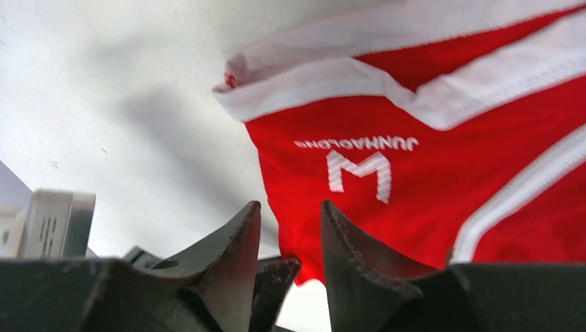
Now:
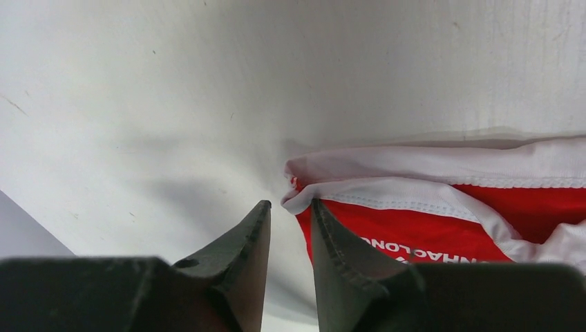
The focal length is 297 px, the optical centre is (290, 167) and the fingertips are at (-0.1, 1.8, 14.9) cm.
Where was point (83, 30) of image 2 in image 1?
out of view
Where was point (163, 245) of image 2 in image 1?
[134, 184]
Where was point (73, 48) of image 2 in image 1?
out of view
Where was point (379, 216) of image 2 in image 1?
[305, 113]
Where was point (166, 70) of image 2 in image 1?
out of view
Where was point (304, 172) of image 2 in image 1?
[244, 69]
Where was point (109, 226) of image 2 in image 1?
[85, 170]
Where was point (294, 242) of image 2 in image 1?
[243, 150]
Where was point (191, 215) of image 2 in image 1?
[155, 138]
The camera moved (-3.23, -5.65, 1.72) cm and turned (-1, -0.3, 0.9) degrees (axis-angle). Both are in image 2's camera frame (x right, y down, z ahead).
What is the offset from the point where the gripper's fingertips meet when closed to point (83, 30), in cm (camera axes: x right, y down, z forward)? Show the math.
In image 1: out of view, so can't triangulate
Depth ~ 13.4 cm
Right of the camera = (x - centre x) * depth / focal length = (83 - 290) * 13.4 / 297 = -9.3 cm
Down from the camera = (y - centre y) * depth / focal length = (30 - 167) * 13.4 / 297 = -6.2 cm
From the fingertips = (right, down, depth) - fingertips = (-9.3, -6.2, 13.4) - (-0.1, 1.8, 14.9) = (-9.2, -8.0, -1.5) cm
Between the fingers? no
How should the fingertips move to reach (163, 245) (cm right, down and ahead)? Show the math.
In image 1: (134, 184)
Lens distortion: small
Without the rotation = (134, 184) rotated by (1, 0.3, -0.9) degrees = (136, 181)
Parallax in y = 181 - 245 = -64 px
Pixels from centre = 181 - 167 = 14 px
Depth = (focal length * move down - pixels from centre * move ahead) / parallax = (297 * (-5.65) - 14 * 1.72) / (-64) = (-1678.05 - 24.08) / (-64) = -1702.13 / (-64) = 26.6 cm
Right of the camera = (x - centre x) * depth / focal length = (163 - 290) * 26.6 / 297 = -11.4 cm
Down from the camera = (y - centre y) * depth / focal length = (245 - 167) * 26.6 / 297 = 7.0 cm
From the fingertips = (right, down, depth) - fingertips = (-11.4, 7.0, 26.6) - (-0.1, 1.8, 14.9) = (-11.3, 5.2, 11.7) cm
Between the fingers? no
